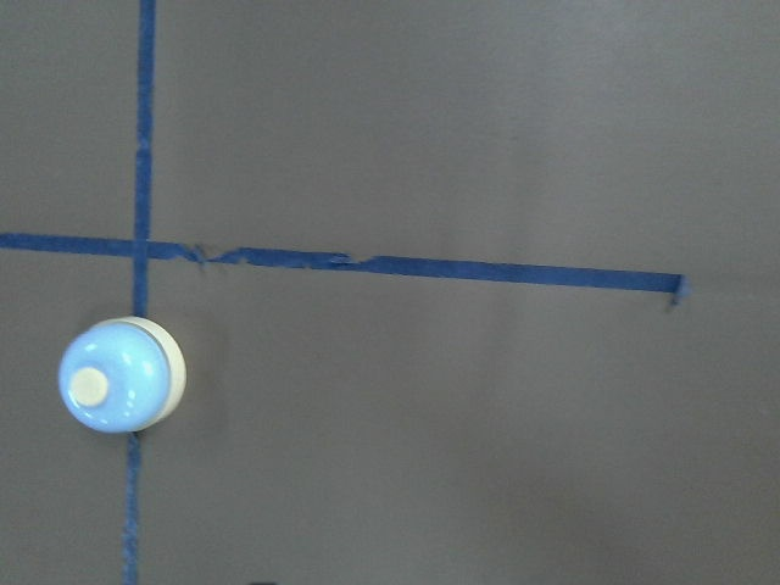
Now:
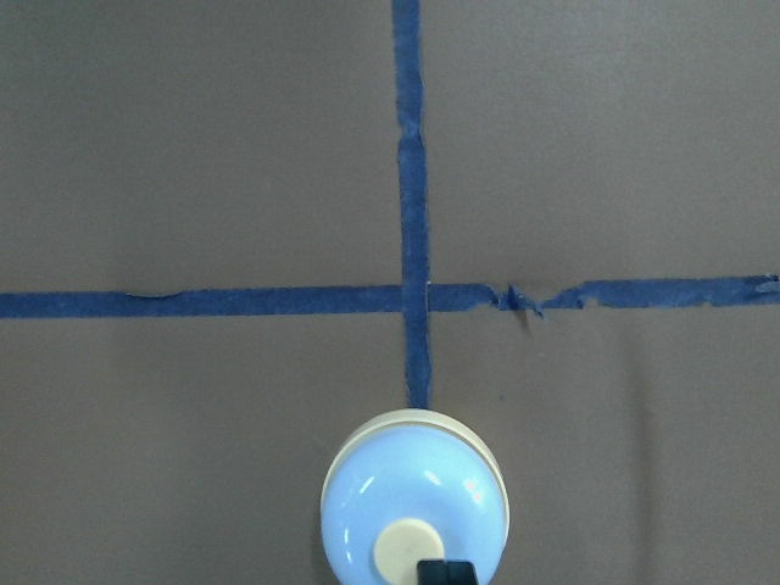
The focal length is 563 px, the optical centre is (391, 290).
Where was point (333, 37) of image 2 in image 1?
[102, 81]
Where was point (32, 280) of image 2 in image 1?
out of view
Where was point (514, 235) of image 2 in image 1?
[200, 215]
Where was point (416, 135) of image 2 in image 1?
[146, 149]
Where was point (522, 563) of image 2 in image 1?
[191, 414]
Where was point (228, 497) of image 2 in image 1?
[27, 361]
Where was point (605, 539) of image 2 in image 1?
[239, 403]
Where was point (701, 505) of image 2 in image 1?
[295, 388]
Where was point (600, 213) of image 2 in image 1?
[250, 206]
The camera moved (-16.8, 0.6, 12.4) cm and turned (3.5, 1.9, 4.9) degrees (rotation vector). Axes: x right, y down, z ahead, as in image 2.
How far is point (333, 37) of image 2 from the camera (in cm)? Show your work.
In image 1: (102, 81)
Lens distortion: small
Corrected for the turn = (102, 81) rotated by (-3.5, -1.9, -4.9) degrees = (68, 142)
Disparity in x = 68 − 333 = -265 px
Pixels from centre = 68 − 391 = -323 px
Depth = (focal length × move right − pixels from centre × move ahead) ÷ disparity = (563 × (-16.8) − (-323) × 12.4) ÷ (-265) = (-9458.4 − (-4005.2)) ÷ (-265) = -5453.2 ÷ (-265) = 20.6 cm
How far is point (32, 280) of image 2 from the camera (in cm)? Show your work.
In image 1: out of view, so can't triangulate
Estimated depth ≈ 21.7 cm
